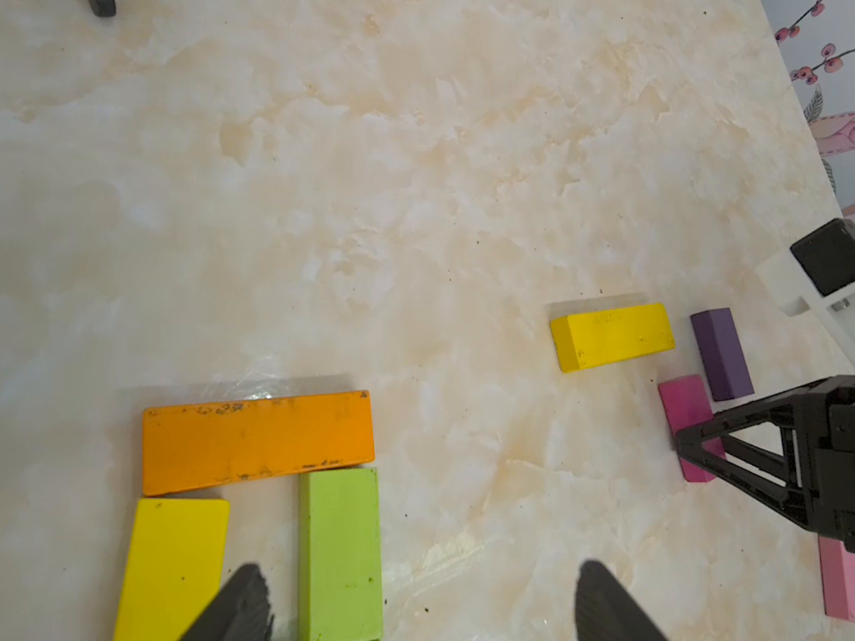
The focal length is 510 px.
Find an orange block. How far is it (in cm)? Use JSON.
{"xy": [255, 442], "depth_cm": 19.4}
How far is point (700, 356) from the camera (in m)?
0.37
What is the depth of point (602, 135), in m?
0.38
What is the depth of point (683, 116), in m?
0.44
